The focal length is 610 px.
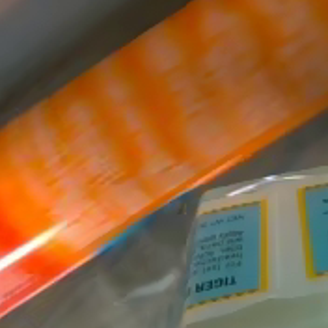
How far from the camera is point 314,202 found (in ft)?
0.32

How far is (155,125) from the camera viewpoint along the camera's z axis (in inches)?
3.86

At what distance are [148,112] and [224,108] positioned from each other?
1.2 cm

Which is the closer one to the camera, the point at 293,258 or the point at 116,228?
the point at 293,258

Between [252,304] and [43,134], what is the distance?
45mm

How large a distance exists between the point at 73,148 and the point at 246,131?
27 mm

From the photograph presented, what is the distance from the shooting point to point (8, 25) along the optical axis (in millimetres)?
129

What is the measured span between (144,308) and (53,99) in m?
0.06

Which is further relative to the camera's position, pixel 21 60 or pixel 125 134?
pixel 21 60

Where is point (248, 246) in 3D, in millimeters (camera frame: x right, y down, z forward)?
(13, 12, 90)

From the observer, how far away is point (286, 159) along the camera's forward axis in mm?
127

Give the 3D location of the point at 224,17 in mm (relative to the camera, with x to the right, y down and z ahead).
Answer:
(10, -23, 95)

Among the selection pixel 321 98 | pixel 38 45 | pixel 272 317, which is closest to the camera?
pixel 272 317

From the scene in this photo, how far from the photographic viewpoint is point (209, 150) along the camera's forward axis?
0.322 ft

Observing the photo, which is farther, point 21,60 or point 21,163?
point 21,60

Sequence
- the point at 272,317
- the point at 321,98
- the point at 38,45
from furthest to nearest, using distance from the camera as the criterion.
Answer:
the point at 38,45
the point at 321,98
the point at 272,317

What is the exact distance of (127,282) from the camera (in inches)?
5.47

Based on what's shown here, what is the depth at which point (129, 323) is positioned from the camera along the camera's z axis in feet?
0.47

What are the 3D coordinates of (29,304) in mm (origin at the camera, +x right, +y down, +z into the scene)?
(-29, 31, 143)

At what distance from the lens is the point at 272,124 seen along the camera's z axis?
98 mm

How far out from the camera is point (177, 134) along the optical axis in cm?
9.8

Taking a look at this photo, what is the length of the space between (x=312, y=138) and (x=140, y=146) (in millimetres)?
44

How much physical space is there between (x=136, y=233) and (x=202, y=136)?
0.147ft
